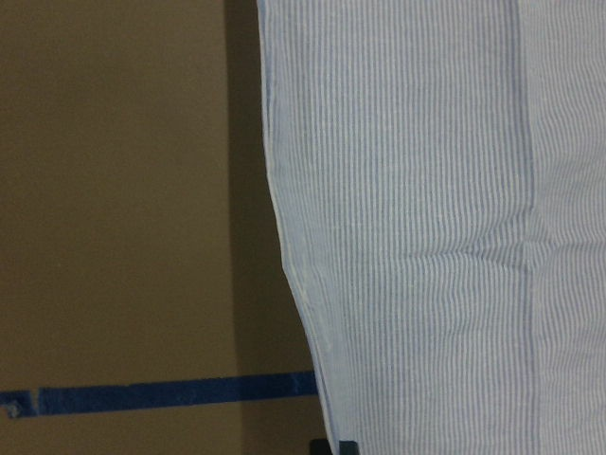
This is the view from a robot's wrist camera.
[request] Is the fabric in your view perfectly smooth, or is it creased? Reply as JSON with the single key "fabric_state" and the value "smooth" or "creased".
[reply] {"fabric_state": "creased"}
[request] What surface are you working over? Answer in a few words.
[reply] A plain brown surface with blue tape
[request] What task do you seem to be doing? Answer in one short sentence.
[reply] I seem to be handling a piece of striped cloth, perhaps to fold it or spread it out.
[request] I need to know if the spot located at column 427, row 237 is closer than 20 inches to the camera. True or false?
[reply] true
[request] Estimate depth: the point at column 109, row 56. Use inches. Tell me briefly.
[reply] It's roughly 6.7 inches from the lens.
